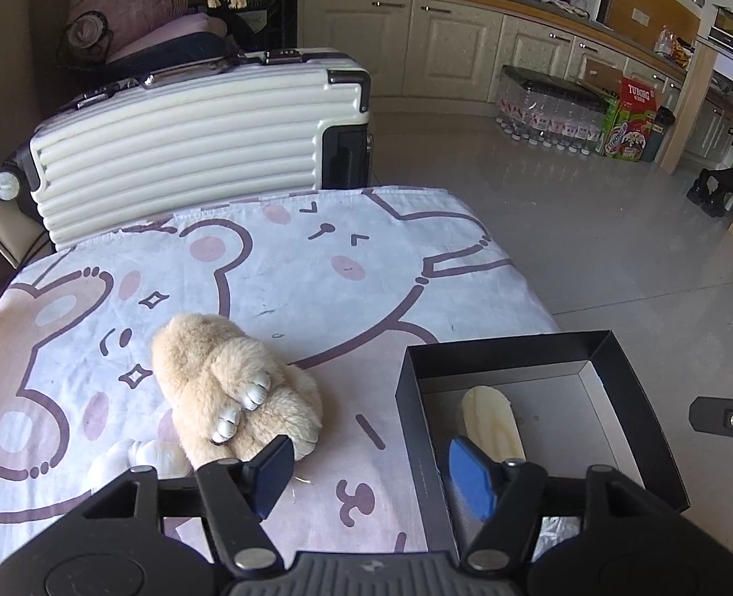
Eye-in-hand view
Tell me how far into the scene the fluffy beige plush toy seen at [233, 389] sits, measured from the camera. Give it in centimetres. 25
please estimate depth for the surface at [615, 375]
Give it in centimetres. 30
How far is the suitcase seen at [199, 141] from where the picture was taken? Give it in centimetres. 44
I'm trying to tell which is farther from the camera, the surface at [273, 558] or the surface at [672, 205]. surface at [672, 205]
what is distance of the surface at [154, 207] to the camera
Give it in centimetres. 48
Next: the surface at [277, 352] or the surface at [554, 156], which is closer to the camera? surface at [277, 352]
